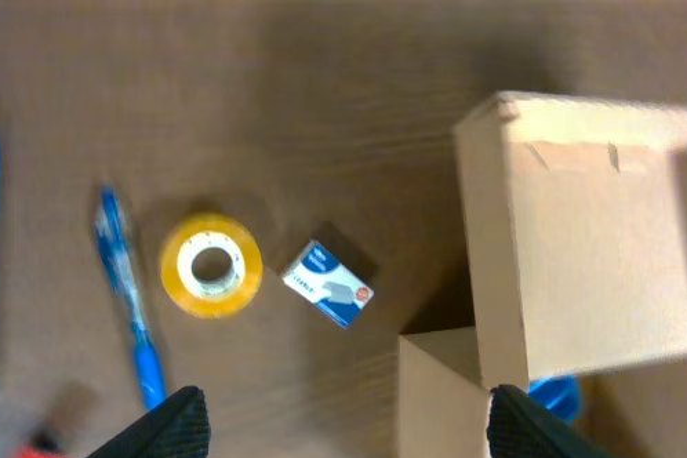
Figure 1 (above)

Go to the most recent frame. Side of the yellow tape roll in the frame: left.
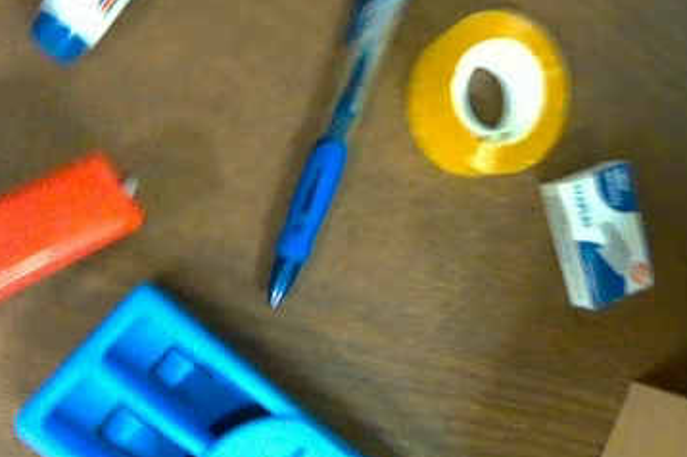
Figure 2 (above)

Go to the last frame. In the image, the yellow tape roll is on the right.
